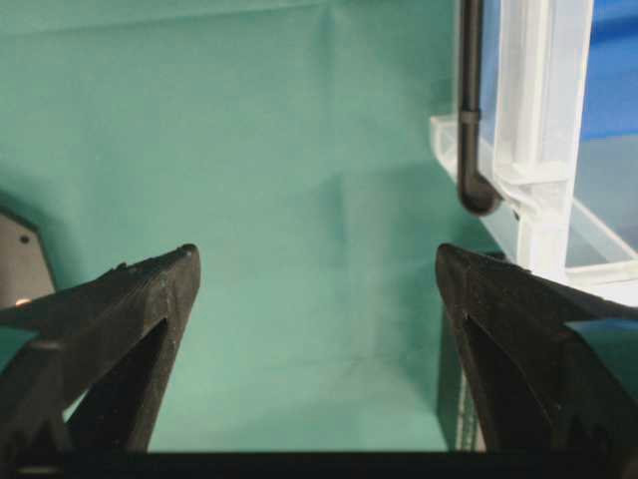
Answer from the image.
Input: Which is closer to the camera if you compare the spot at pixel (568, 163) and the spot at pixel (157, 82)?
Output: the spot at pixel (568, 163)
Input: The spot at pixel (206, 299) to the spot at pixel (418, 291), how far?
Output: 14.3 cm
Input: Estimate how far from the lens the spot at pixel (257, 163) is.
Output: 38.0 cm
